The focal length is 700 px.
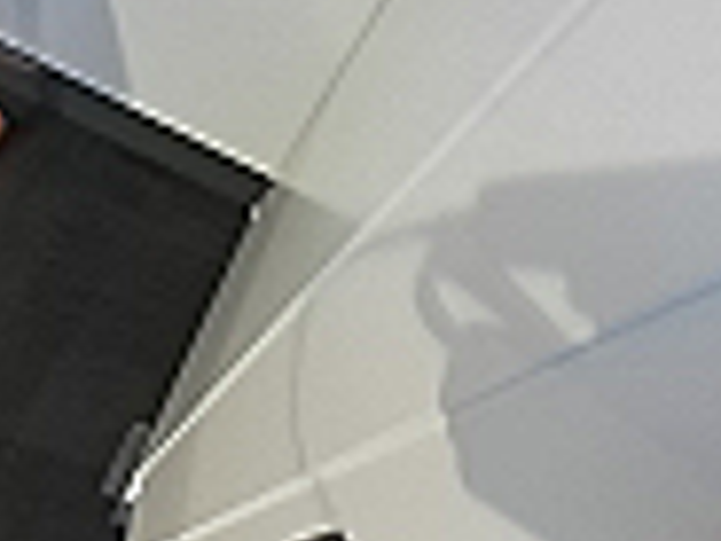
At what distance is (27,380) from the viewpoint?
1.00 metres

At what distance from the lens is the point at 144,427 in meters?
1.04

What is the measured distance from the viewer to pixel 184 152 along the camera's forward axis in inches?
47.15

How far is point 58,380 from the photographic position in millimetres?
1020

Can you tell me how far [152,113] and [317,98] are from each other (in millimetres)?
292

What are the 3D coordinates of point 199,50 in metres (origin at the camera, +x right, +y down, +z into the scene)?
(-0.227, -0.316, 1.036)

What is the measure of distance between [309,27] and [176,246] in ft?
1.39

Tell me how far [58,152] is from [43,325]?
0.949 feet

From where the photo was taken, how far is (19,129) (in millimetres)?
1147

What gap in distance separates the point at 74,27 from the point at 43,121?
18.1 centimetres

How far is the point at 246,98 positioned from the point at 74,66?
274mm

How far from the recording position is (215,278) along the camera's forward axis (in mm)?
1173

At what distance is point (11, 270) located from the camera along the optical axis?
41.50 inches

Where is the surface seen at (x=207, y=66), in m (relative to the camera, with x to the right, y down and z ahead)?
(-0.221, -0.299, 1.057)

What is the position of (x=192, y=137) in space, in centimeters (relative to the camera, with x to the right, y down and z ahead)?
(-27.1, -21.7, 117.7)

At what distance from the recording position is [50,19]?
1062mm

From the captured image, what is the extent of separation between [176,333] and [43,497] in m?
0.28

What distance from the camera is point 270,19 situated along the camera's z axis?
96.1 centimetres
